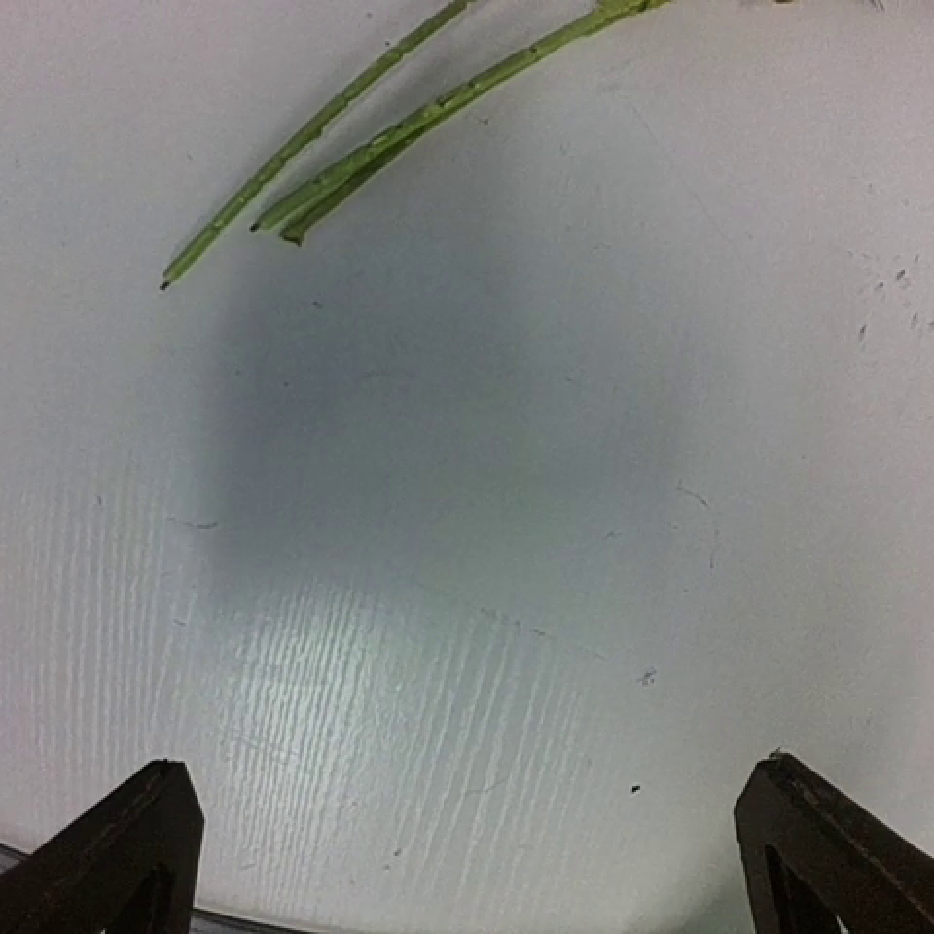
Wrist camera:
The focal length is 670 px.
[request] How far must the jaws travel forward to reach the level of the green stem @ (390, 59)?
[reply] 16.2 centimeters along the approach axis.
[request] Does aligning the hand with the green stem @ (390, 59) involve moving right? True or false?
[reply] False.
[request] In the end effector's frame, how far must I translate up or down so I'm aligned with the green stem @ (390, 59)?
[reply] Move the gripper 12.1 centimeters up.
